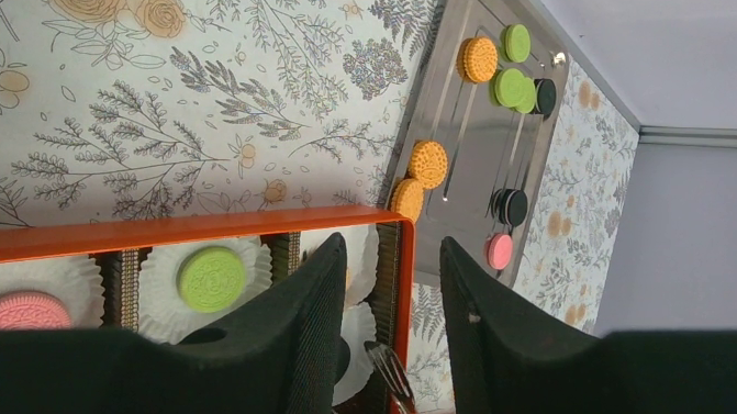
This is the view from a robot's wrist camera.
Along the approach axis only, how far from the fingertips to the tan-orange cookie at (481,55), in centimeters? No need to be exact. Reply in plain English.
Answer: 35 centimeters ahead.
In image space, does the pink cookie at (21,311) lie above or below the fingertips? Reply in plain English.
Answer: In the image, the pink cookie at (21,311) is below the fingertips.
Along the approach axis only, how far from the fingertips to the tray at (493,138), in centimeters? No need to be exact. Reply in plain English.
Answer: 32 centimeters ahead.
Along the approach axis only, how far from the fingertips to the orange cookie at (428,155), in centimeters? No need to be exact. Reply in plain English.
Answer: 24 centimeters ahead.
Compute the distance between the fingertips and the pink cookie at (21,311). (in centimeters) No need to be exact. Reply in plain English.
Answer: It's 23 centimeters.
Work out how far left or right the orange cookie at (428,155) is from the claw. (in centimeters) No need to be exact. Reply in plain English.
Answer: Probably 3 centimeters right.
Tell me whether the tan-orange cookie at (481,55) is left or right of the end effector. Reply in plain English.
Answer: From what I can see, right.
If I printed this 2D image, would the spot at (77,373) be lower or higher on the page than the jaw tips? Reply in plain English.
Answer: In the 2D image, the spot at (77,373) appears lower than the jaw tips.
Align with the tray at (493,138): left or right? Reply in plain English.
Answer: For the tray at (493,138), it's right.
